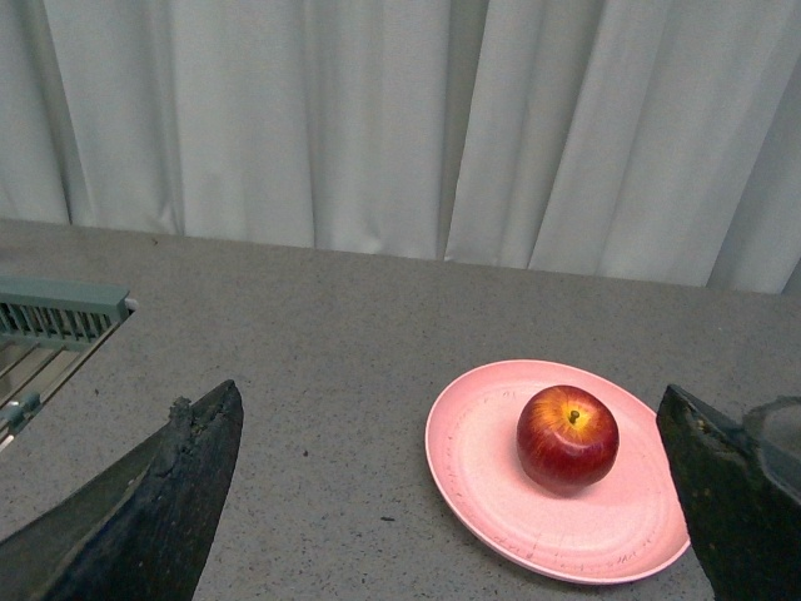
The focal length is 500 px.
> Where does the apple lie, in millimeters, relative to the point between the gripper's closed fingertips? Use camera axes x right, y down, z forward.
(120, 81, 280)
